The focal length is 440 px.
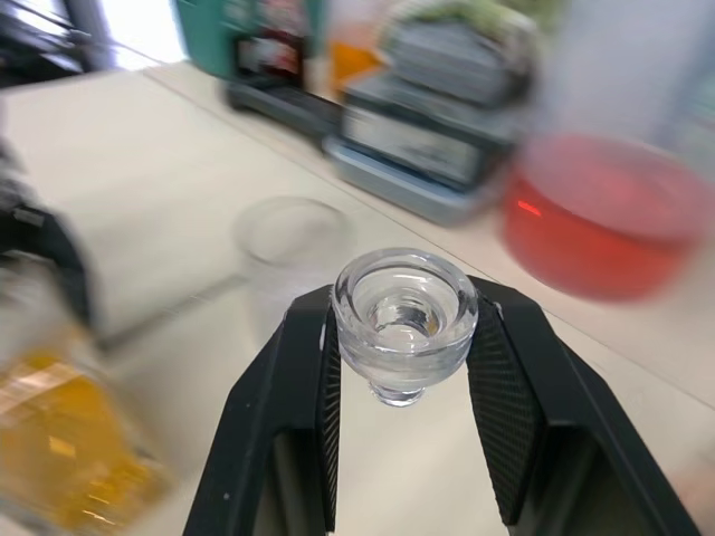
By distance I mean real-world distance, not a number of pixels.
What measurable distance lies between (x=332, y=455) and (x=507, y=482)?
0.028m

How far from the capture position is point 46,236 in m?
0.190

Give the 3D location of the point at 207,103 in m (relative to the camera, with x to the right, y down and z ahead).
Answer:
(-0.212, -0.230, 0.615)

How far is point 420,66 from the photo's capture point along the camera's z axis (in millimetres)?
437

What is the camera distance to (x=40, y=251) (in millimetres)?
187

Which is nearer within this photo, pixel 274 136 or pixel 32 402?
pixel 32 402

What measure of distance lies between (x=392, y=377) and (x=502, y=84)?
1.274ft

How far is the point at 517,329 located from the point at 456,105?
400mm

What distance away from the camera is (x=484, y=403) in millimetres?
78

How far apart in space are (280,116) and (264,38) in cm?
12.6

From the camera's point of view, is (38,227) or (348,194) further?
(348,194)

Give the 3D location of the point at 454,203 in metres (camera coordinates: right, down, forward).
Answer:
(0.090, -0.058, 0.408)

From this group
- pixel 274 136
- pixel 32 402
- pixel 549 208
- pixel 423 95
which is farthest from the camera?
pixel 274 136

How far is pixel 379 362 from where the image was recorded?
0.261 feet

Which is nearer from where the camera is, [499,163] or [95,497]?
[95,497]

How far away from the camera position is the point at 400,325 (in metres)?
0.093

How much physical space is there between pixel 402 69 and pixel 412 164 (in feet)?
0.343

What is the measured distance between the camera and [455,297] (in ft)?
0.285

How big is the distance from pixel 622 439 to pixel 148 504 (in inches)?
9.39

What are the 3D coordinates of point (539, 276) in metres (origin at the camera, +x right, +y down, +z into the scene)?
(0.157, 0.009, 0.378)

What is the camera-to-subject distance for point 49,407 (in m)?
0.166

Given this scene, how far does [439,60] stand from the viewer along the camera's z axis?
42.3 cm

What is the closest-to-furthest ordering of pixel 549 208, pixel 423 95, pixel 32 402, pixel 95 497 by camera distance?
1. pixel 32 402
2. pixel 95 497
3. pixel 549 208
4. pixel 423 95
